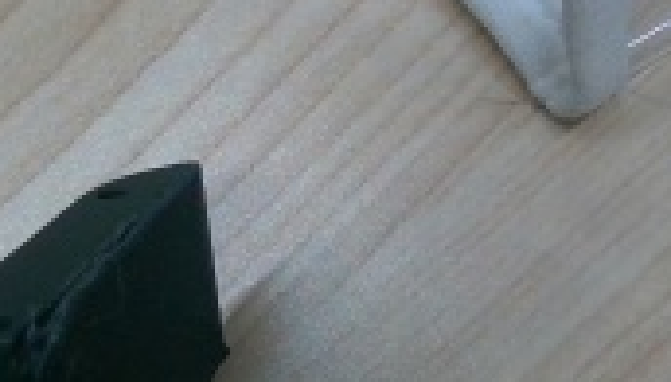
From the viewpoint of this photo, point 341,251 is 11 cm away.
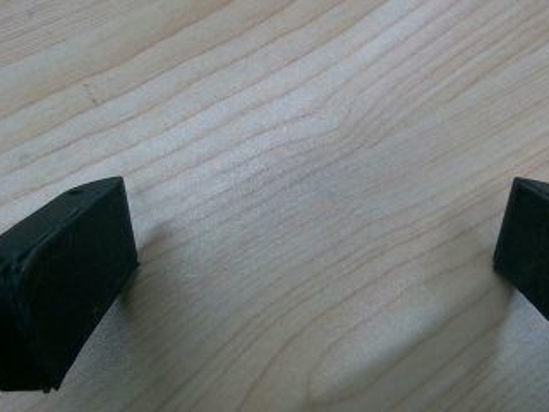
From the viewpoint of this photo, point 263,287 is 10 cm away.
